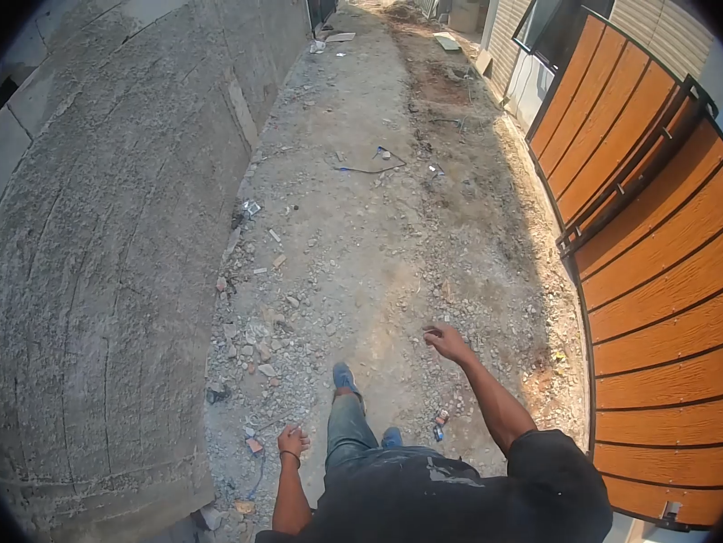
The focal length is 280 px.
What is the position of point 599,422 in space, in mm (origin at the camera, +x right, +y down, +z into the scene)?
(1508, 949, 1061)

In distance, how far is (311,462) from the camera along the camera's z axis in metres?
1.197

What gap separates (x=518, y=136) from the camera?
7.152ft

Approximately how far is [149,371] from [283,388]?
2.382ft

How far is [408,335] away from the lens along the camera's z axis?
58.74 inches

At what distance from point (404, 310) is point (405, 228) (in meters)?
0.566

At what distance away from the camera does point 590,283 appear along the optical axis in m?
1.372

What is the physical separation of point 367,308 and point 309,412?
2.180 ft

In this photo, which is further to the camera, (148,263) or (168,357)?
(168,357)

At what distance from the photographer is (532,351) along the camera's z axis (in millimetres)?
1539

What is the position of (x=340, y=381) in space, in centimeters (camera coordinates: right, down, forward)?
(-10.6, 54.0, 129.2)

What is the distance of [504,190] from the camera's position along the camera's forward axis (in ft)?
6.757

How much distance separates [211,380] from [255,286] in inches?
24.16

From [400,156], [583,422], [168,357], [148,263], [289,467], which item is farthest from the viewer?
[400,156]

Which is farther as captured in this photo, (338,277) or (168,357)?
(338,277)

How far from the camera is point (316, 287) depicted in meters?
1.608

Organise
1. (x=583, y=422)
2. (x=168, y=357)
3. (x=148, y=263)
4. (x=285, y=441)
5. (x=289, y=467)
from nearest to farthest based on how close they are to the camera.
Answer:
(x=289, y=467) < (x=285, y=441) < (x=148, y=263) < (x=168, y=357) < (x=583, y=422)

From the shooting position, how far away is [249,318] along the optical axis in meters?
1.492

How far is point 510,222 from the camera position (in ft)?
6.257

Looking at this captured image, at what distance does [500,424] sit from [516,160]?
2.437 meters

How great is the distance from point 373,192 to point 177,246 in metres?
1.322

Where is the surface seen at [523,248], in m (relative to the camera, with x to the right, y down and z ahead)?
(1.194, -0.177, 1.799)

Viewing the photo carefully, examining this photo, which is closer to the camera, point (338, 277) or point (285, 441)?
point (285, 441)
